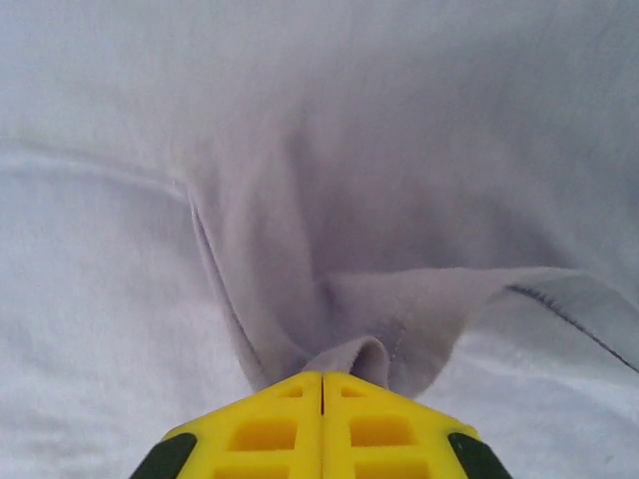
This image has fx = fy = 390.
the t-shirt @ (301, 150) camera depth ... 0.158 m
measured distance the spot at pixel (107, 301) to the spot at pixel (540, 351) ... 0.173 m
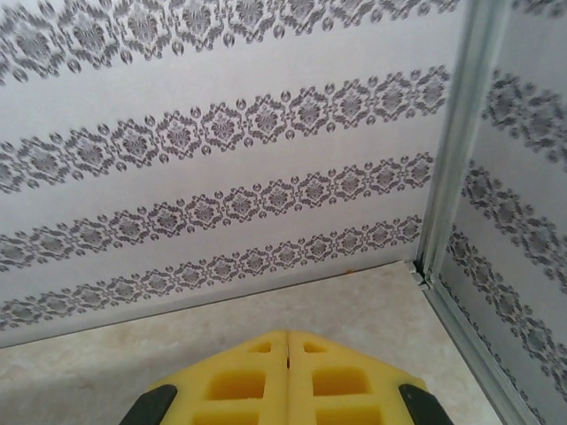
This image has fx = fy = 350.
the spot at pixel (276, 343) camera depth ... 0.081 m
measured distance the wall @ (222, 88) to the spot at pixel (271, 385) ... 0.425 m
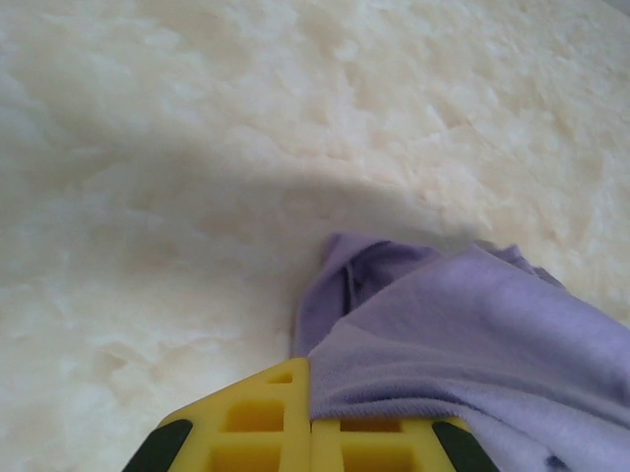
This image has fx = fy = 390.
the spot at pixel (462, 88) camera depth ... 0.342 m
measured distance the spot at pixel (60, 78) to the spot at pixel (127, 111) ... 0.035 m
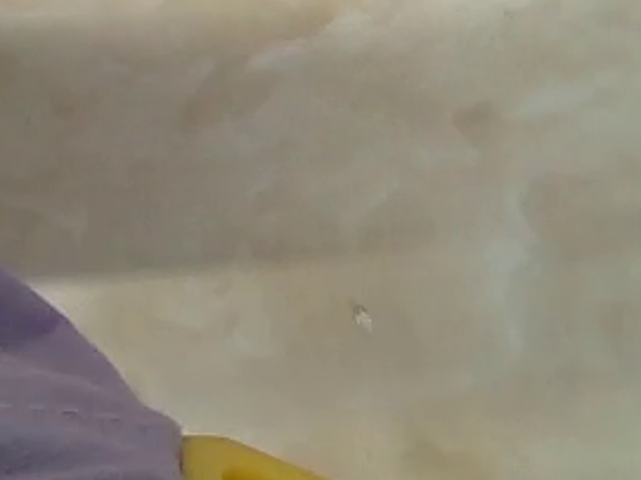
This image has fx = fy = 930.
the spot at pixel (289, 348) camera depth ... 0.226 m
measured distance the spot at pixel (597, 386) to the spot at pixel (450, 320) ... 0.035 m
